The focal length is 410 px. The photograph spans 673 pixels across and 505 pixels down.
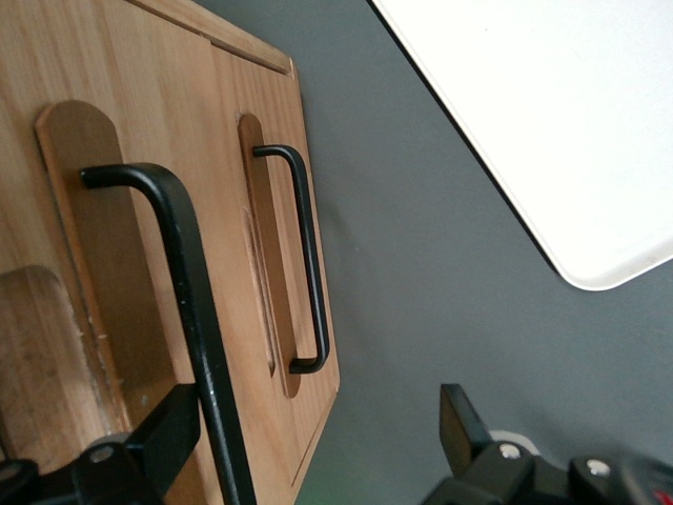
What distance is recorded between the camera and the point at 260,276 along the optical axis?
26.7 centimetres

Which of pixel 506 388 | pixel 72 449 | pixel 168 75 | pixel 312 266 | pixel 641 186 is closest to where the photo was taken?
pixel 72 449

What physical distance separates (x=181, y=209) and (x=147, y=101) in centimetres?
7.3

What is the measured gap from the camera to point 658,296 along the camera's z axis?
1.191ft

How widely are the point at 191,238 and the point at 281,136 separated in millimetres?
214

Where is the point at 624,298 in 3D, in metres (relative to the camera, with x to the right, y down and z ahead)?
(0.261, 0.042, 0.370)

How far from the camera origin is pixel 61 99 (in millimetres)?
132

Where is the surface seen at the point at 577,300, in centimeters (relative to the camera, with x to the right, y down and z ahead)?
(22.4, 4.5, 38.1)

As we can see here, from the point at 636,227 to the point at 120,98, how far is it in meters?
0.40

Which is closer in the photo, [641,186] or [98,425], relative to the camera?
[98,425]

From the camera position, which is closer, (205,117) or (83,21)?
(83,21)

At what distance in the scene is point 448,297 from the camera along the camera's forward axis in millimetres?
409

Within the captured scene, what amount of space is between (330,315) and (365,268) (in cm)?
6.8

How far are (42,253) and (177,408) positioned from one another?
0.06m

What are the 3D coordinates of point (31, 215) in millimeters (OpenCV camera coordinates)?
(-93, -11, 120)

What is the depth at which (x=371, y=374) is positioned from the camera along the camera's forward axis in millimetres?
455

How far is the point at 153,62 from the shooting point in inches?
7.05

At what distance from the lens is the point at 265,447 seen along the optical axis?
25.0 cm

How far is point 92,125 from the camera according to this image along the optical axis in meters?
0.14

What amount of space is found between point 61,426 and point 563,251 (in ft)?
1.26

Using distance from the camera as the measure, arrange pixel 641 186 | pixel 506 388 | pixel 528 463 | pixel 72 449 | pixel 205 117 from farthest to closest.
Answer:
pixel 506 388 → pixel 641 186 → pixel 205 117 → pixel 72 449 → pixel 528 463

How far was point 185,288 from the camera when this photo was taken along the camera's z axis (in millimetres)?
130

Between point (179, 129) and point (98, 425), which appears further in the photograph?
point (179, 129)
